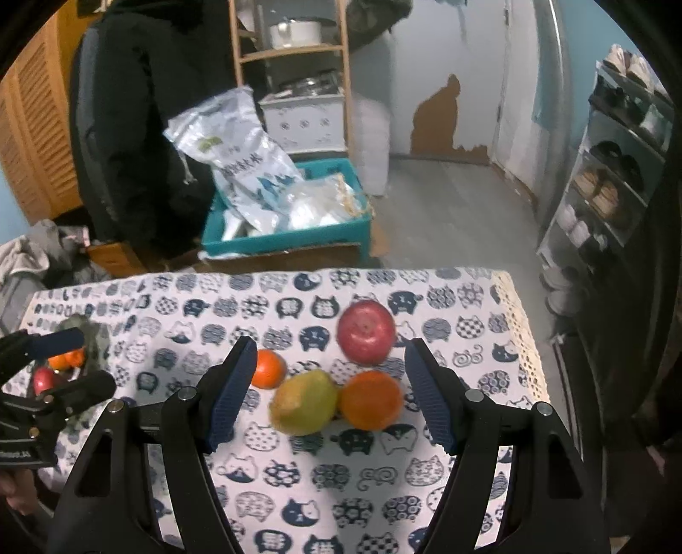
- Is the red apple at (366, 333) out past 110 mm from the camera? (yes/no)
- Yes
- How much is the distance from the yellow-green pear at (305, 406) to the orange at (371, 399) (mm)? Answer in a sentence.
- The vector from the yellow-green pear at (305, 406) to the orange at (371, 399) has a length of 63 mm.
- Need depth of the yellow-green pear at (305, 406) from the camera. In mm, please. Answer in a sentence.
- Seen from the camera, the yellow-green pear at (305, 406) lies at a depth of 227 mm.
- In three-dimensional space, how far apart are the small tangerine at (268, 368) and the cat-print tablecloth at (298, 468) (mm)? Answer in a sentence.
- The straight-line distance between the small tangerine at (268, 368) and the cat-print tablecloth at (298, 468) is 121 mm.
- distance camera the spot at (523, 335)
In mm, please. Answer in a sentence.
- The camera sees the spot at (523, 335) at a depth of 277 mm.
- Give me the depth of the cat-print tablecloth at (298, 468). In mm, please. Answer in a sentence.
- The photo places the cat-print tablecloth at (298, 468) at a depth of 229 mm.
- If you measured straight from the spot at (247, 205) to the red apple at (366, 333) with a ruler, what would you get (mm)? Answer in a sentence.
- The segment joining the spot at (247, 205) and the red apple at (366, 333) has a length of 415 mm.
- Tell me the distance between the camera and the orange at (371, 399). In mm, please. Answer in a sentence.
- The distance from the camera to the orange at (371, 399) is 233 mm.
